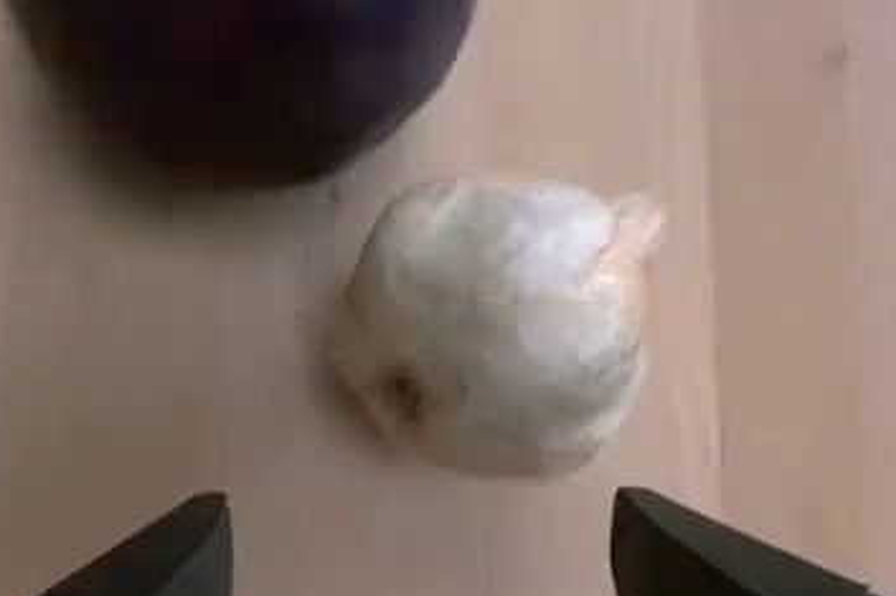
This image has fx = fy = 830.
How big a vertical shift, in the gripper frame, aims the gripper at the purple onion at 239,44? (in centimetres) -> Up 6.1 centimeters
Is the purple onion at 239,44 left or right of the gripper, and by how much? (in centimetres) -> Left 2.2 centimeters
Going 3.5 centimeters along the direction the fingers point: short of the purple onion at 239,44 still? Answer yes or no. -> No
